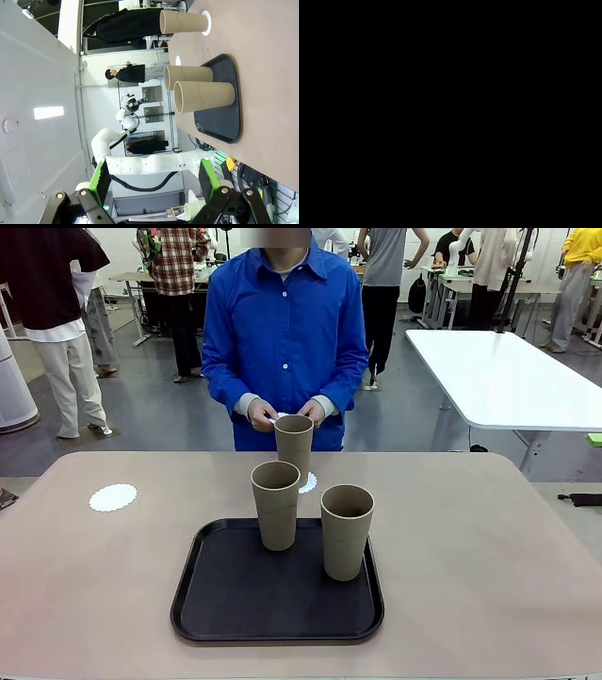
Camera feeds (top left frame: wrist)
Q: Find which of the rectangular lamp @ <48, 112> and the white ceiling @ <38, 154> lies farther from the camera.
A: rectangular lamp
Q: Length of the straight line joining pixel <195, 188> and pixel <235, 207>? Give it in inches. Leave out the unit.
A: 152.6
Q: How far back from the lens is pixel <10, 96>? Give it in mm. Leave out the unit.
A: 1655
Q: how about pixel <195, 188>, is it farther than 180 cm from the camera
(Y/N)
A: Y
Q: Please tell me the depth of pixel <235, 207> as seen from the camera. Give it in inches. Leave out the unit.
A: 3.5
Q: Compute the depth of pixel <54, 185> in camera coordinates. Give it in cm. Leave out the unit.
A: 252.8
